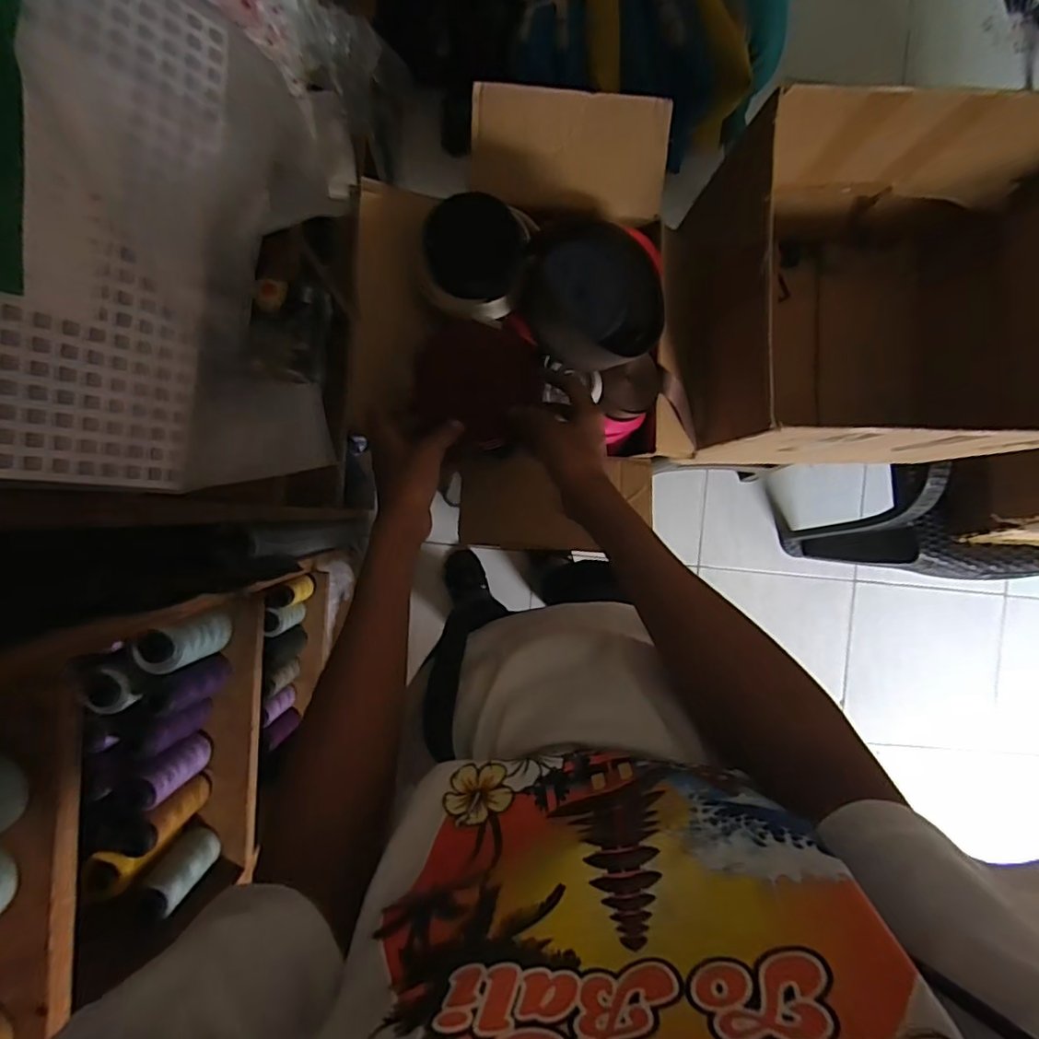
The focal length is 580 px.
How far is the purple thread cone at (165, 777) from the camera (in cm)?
62.6
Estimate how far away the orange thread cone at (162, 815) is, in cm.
62.4
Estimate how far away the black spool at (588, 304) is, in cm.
55.7
